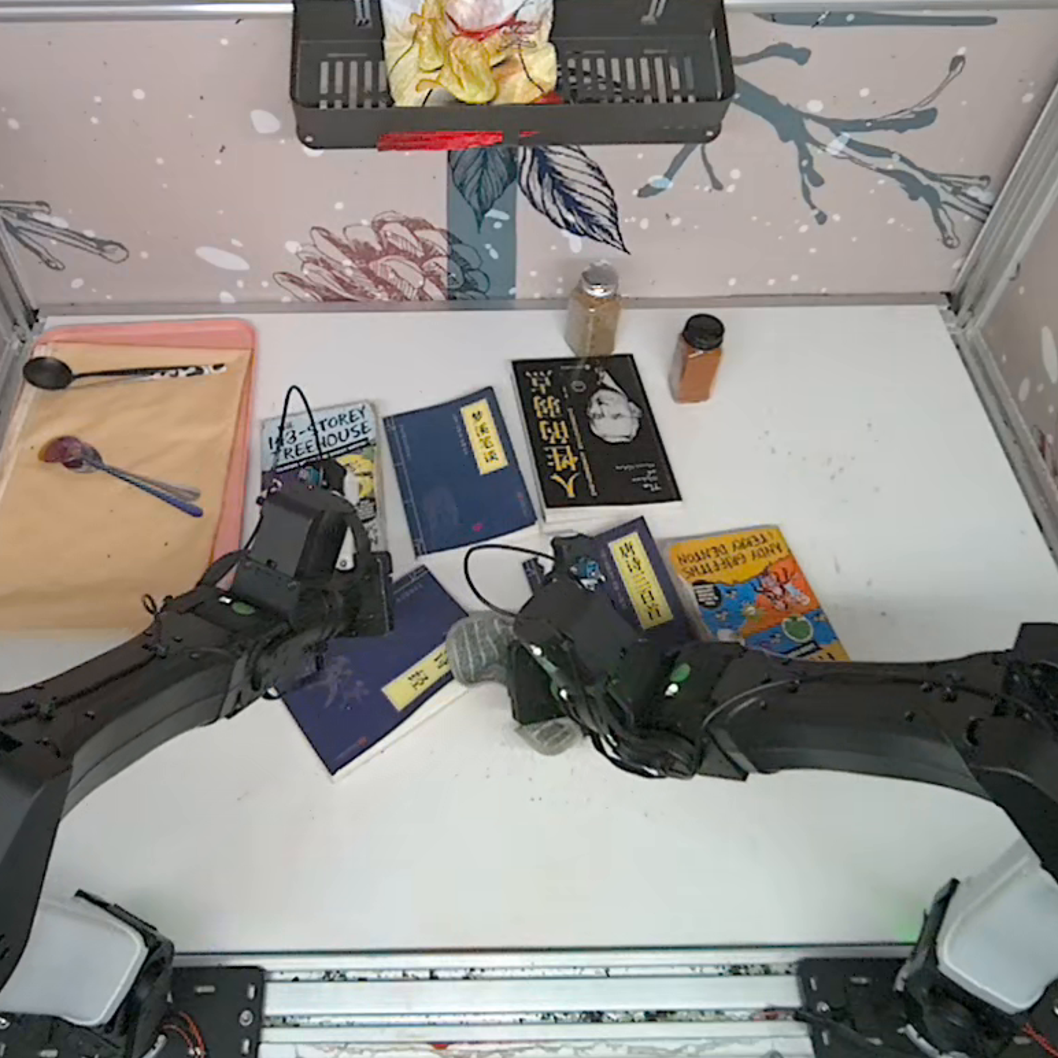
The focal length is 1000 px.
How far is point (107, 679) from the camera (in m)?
0.546
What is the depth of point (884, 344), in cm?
120.6
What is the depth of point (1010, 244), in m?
1.189
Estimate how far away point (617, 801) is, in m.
0.853
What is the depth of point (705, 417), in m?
1.110
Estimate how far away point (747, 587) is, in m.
0.961
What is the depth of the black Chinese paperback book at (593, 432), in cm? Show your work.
Real span ~ 14.5 cm
Endpoints: (530, 446), (656, 419)
Span in pixels = sqrt((656 - 530)**2 + (446 - 419)**2) = 129 px
Distance = focal length * real span / span in pixels = 1000 * 14.5 / 129 = 112.4 cm
